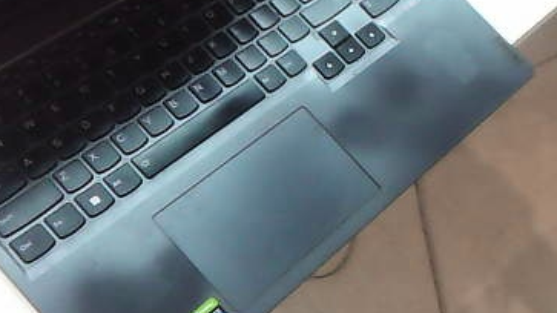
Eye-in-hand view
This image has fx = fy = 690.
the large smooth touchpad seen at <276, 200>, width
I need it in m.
0.074
